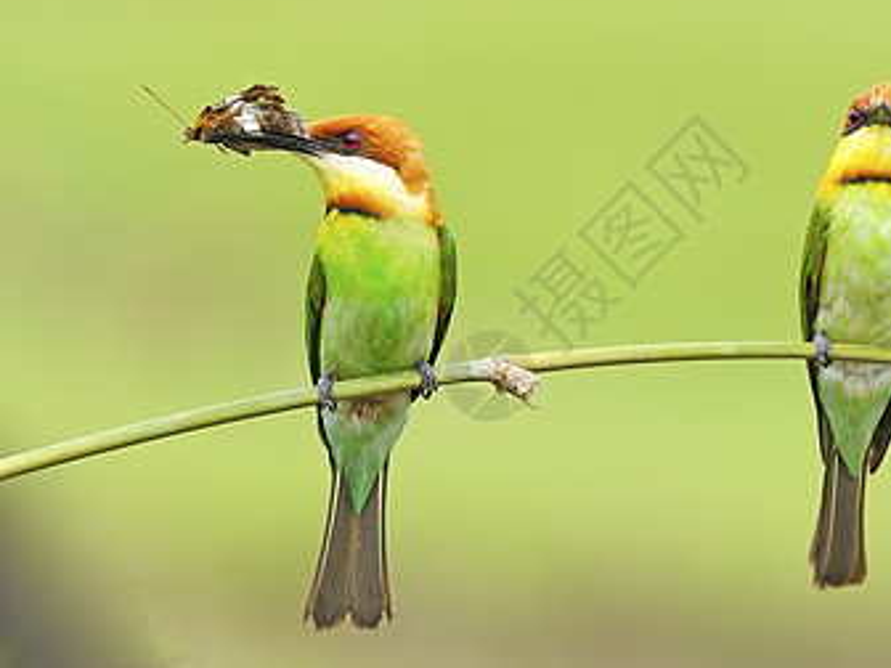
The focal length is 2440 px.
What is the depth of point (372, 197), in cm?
82.6
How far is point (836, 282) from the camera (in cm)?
104.0
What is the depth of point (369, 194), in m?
0.825
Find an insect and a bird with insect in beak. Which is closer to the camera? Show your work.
Insect: at (242, 117), depth ≈ 74.9 cm
Bird with insect in beak: at (356, 314), depth ≈ 89.8 cm
Comparison: 74.9 < 89.8
Closer: insect
